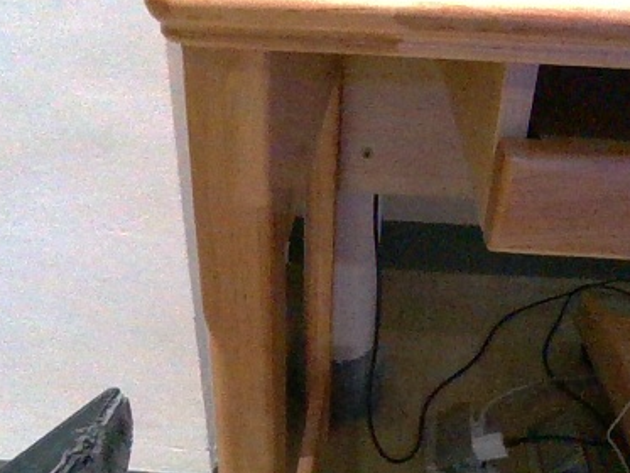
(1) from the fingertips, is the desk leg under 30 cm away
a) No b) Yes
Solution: b)
